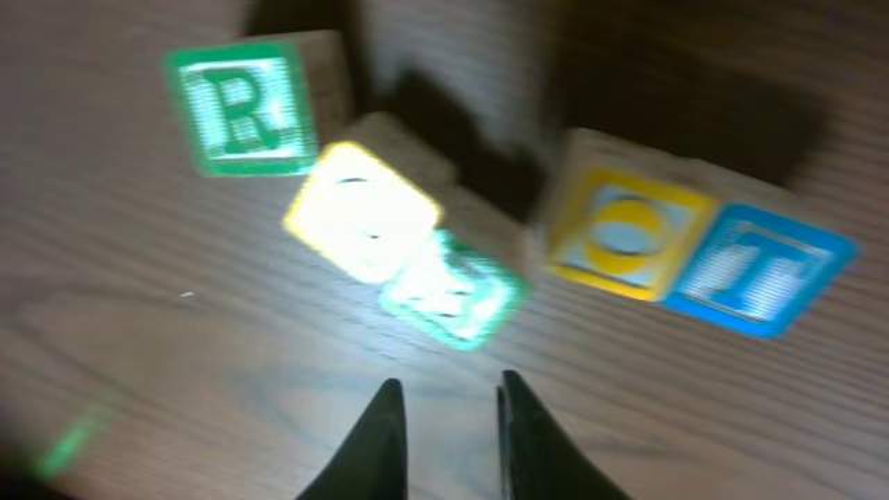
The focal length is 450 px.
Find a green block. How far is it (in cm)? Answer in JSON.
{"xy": [454, 292], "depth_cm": 11.5}
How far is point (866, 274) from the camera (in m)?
0.130
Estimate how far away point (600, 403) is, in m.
0.169
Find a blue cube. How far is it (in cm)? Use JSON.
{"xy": [767, 261], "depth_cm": 10.0}
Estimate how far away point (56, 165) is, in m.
0.153
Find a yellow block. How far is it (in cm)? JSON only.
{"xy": [634, 220], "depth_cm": 10.0}
